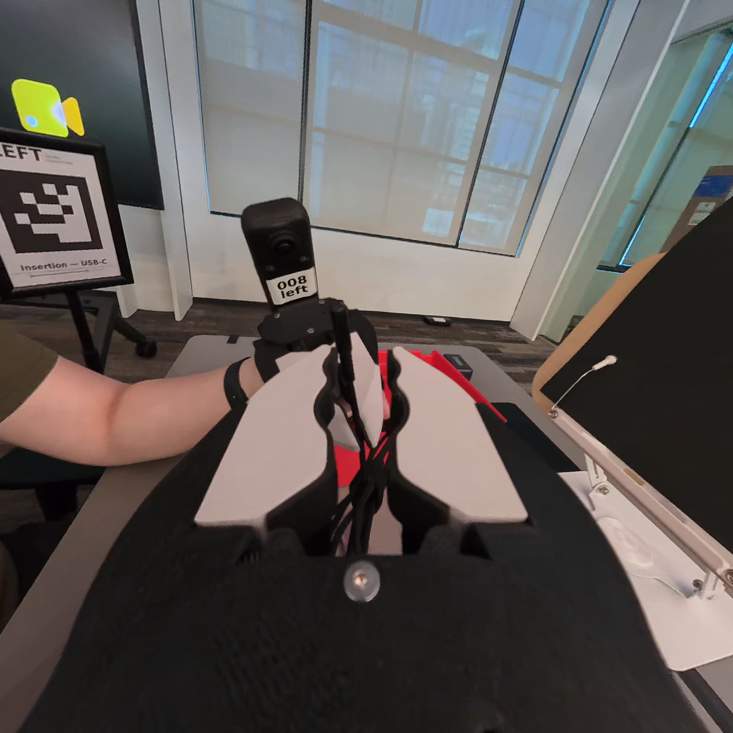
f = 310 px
> Am I right that the spot at pixel (11, 171) is closer to the camera than the spot at pixel (368, 0), or not?
yes
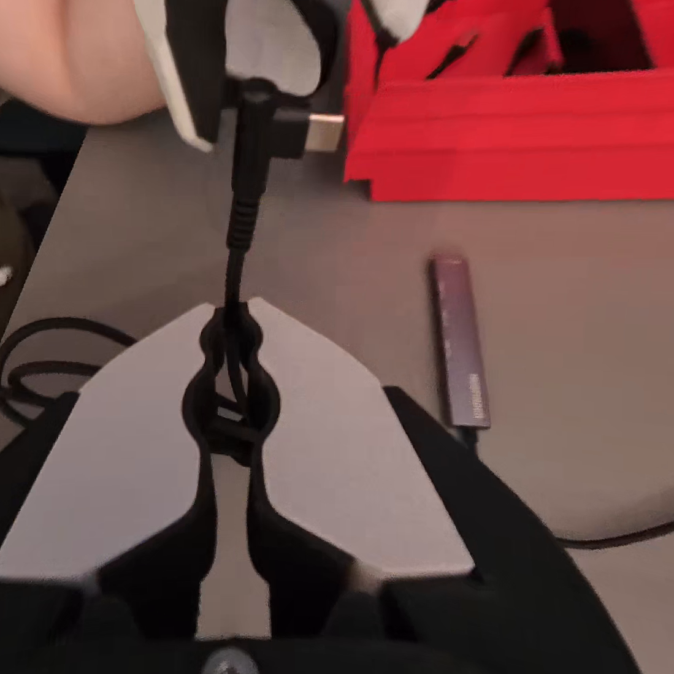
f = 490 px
> Am I right that the spot at pixel (430, 536) is closer to the camera than the spot at pixel (462, 170), or not?
yes
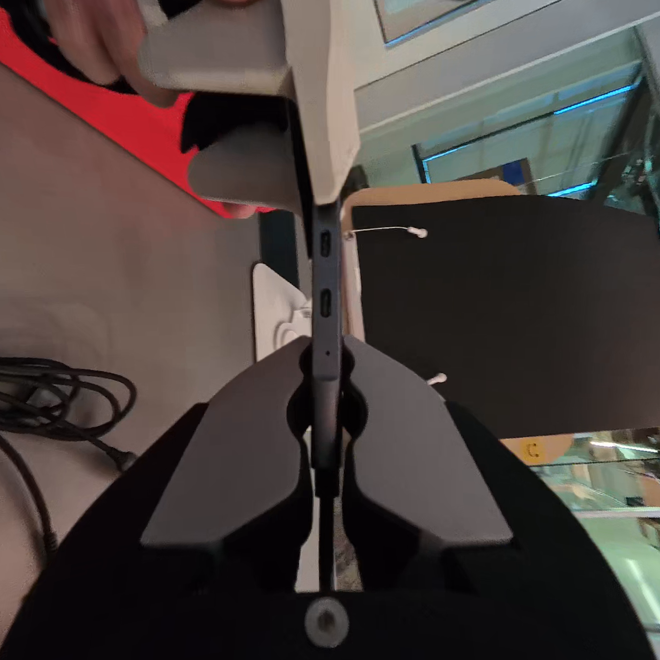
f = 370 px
> Am I right that the spot at pixel (522, 78) is closer to the camera than the spot at pixel (559, 335), or not?
no
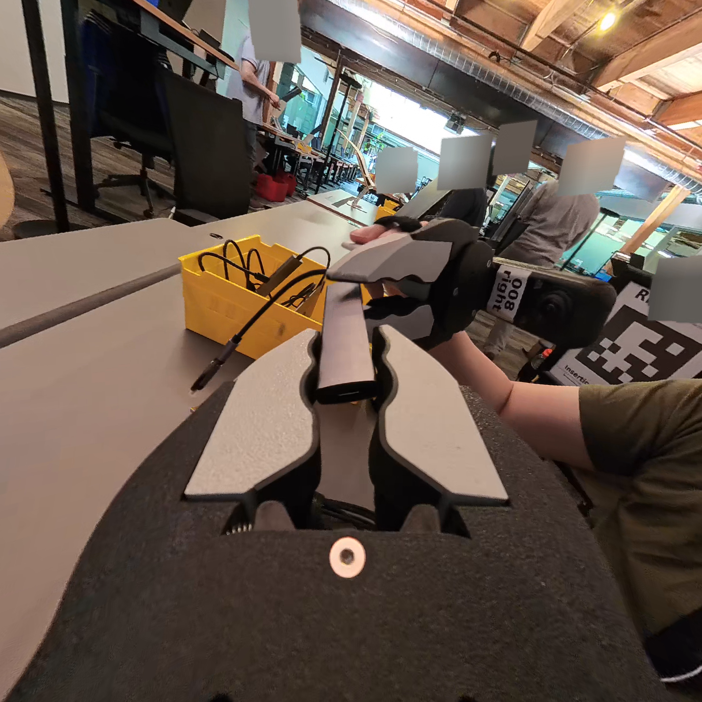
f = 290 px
> Am I right that the spot at pixel (390, 416) is closer to the camera than the spot at pixel (393, 246), or not?
yes
